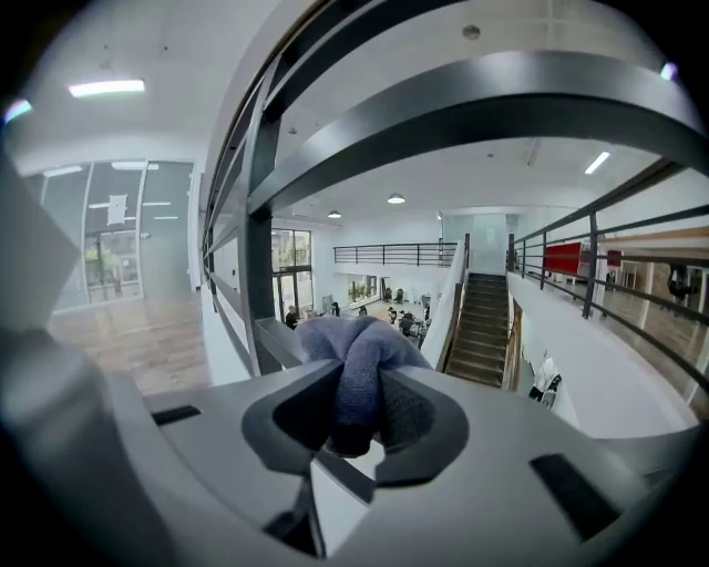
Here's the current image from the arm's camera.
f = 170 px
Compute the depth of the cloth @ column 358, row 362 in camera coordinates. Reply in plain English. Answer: The cloth @ column 358, row 362 is at a depth of 9.8cm.
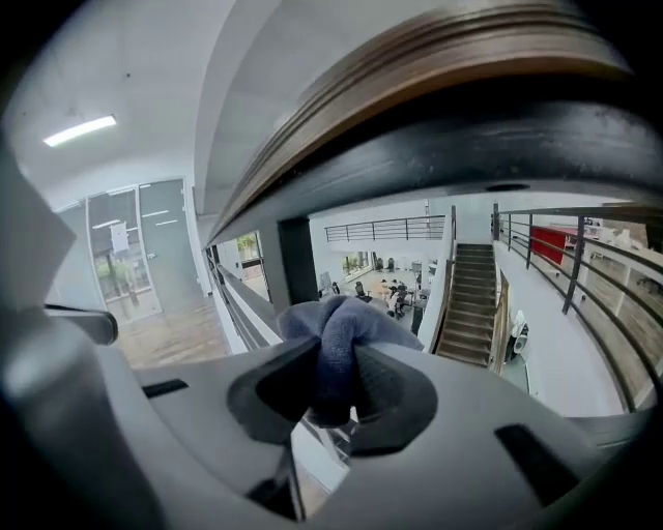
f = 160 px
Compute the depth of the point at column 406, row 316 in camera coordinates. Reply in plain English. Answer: The point at column 406, row 316 is at a depth of 577.1cm.
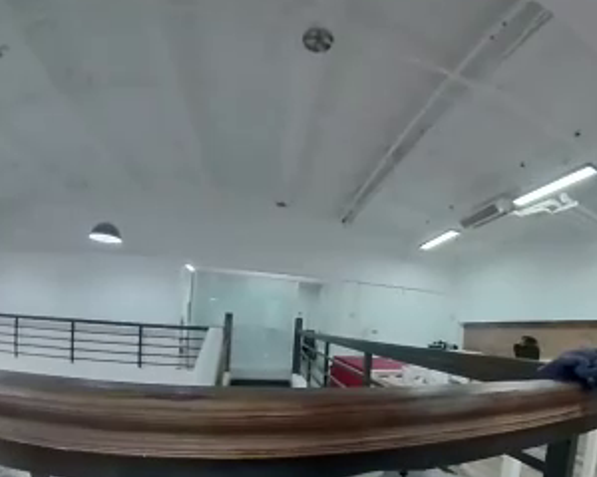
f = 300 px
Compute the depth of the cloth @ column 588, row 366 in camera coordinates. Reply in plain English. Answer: The cloth @ column 588, row 366 is at a depth of 25.3cm.
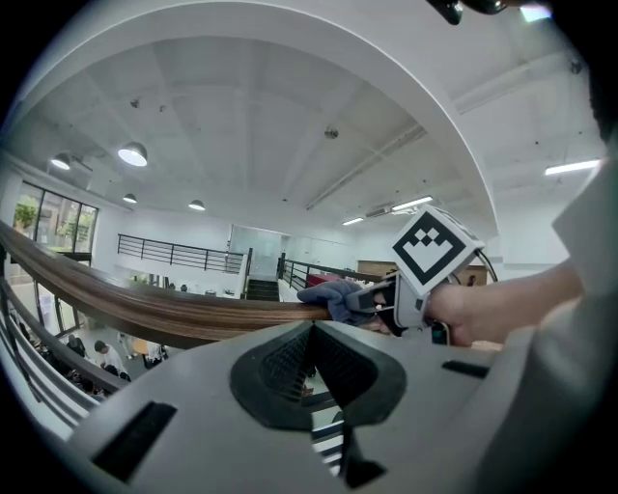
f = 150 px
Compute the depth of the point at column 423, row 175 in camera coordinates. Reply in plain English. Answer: The point at column 423, row 175 is at a depth of 286.8cm.
